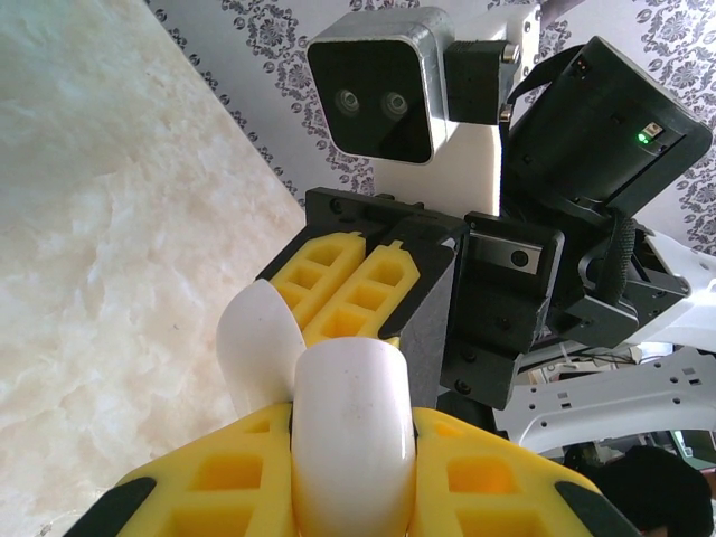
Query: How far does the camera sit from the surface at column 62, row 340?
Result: Its depth is about 25.3 cm.
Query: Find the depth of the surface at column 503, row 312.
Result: About 15.3 cm from the camera.
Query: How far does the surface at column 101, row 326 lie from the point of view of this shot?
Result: Roughly 27.8 cm.
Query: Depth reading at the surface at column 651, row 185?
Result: The depth is 19.2 cm.
